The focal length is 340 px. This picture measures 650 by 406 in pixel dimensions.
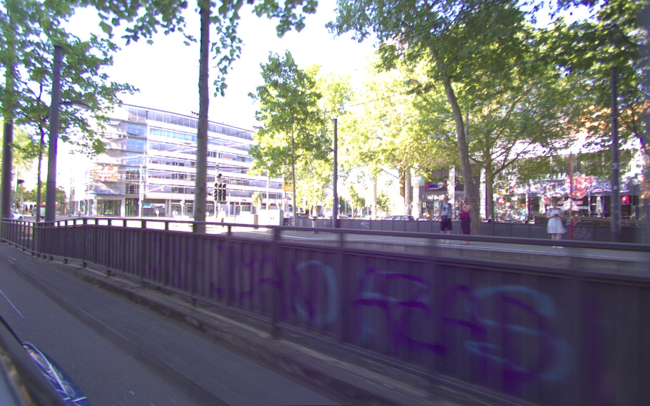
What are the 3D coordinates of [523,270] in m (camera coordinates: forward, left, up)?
(8.85, -5.33, -1.76)

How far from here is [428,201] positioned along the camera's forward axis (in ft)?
194

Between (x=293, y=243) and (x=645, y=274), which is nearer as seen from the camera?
(x=645, y=274)

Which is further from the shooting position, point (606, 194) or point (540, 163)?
point (606, 194)

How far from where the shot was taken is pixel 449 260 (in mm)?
10893

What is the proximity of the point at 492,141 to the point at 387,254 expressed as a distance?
20.6m

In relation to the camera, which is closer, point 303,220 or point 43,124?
point 43,124

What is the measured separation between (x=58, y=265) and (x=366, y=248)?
990 cm

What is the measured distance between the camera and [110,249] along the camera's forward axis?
5.60m

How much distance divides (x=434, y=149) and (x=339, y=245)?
1024 inches

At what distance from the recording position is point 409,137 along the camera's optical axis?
105 feet

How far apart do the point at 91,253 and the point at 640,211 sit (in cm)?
5941

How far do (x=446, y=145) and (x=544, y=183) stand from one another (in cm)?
2573

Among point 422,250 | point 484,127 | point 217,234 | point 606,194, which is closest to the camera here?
point 422,250

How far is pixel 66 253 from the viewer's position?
754 cm

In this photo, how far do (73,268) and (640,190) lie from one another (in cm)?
5958

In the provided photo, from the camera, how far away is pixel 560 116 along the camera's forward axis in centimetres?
2608

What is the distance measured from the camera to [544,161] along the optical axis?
34011 millimetres

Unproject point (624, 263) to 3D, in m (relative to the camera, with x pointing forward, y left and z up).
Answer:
(8.59, -7.74, -1.53)

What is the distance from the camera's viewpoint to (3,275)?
7.91 meters

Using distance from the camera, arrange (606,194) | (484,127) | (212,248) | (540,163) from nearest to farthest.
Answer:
(212,248)
(484,127)
(540,163)
(606,194)

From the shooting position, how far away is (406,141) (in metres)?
30.4

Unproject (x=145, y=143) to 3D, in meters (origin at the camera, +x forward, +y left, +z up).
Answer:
(79.21, 40.83, 13.34)
